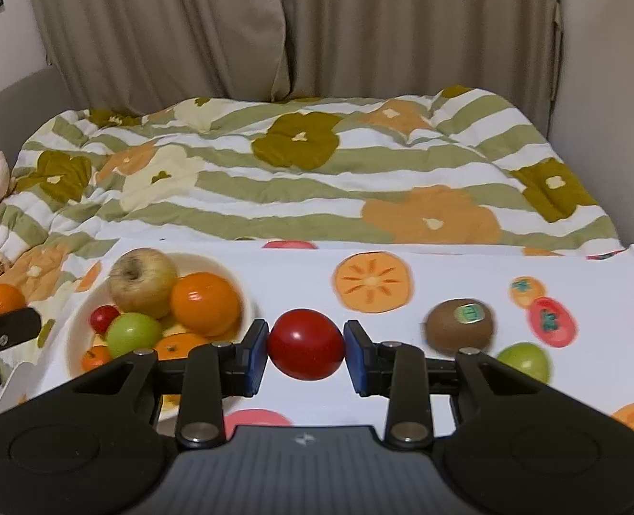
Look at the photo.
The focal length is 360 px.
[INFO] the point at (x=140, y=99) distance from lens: 134.3cm
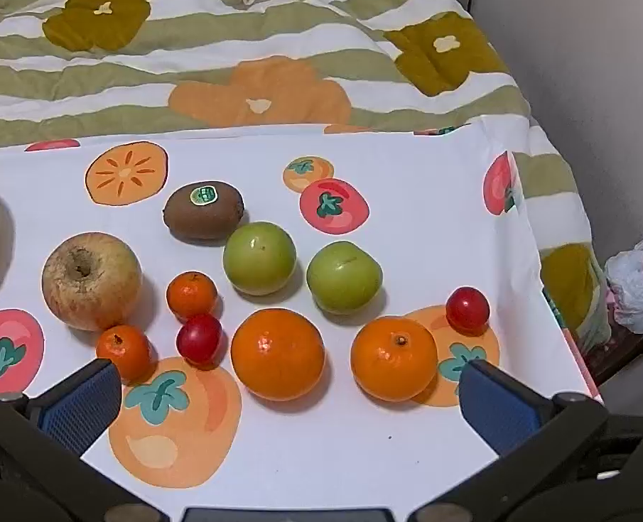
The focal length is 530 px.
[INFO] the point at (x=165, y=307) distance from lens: 39.3cm
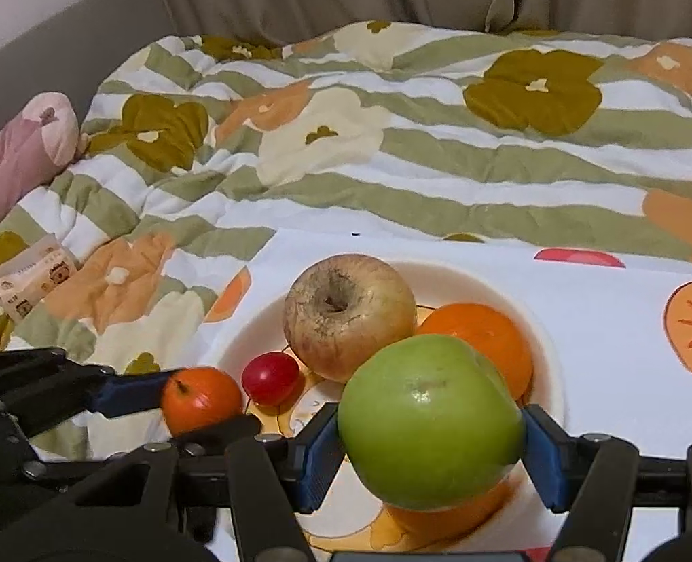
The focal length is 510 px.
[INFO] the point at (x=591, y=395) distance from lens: 25.3cm
